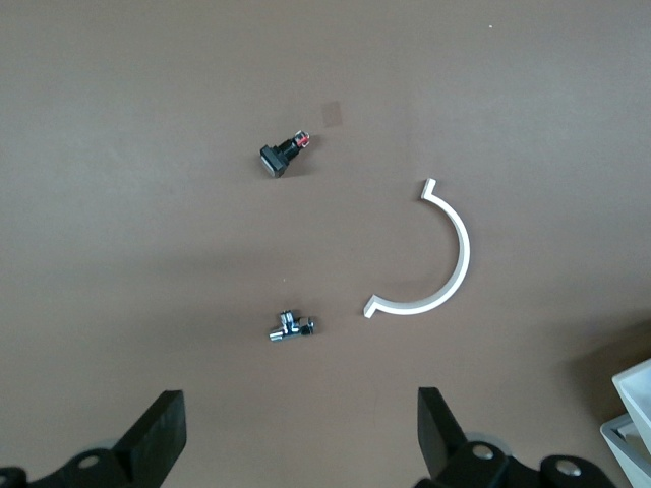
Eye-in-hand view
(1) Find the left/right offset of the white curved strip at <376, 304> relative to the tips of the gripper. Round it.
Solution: 7cm to the right.
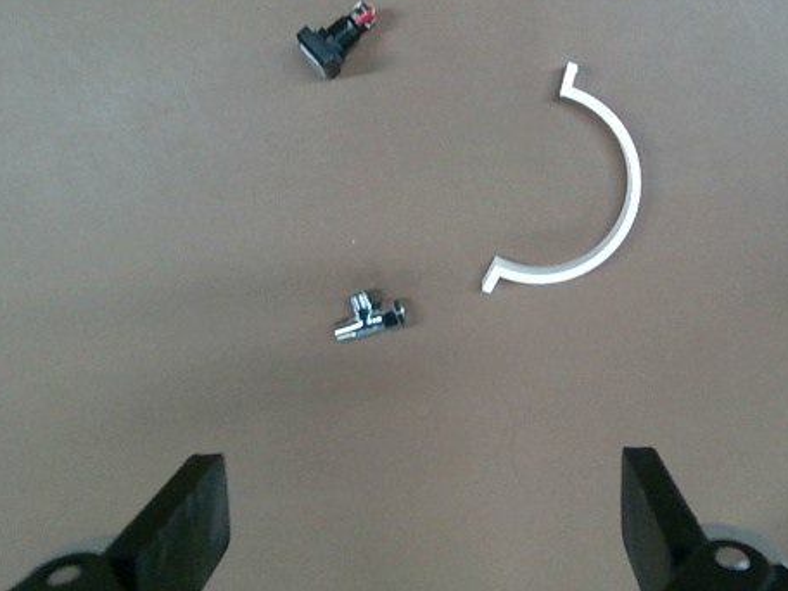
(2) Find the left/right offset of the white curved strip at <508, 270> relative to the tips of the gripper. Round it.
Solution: 4cm to the right.
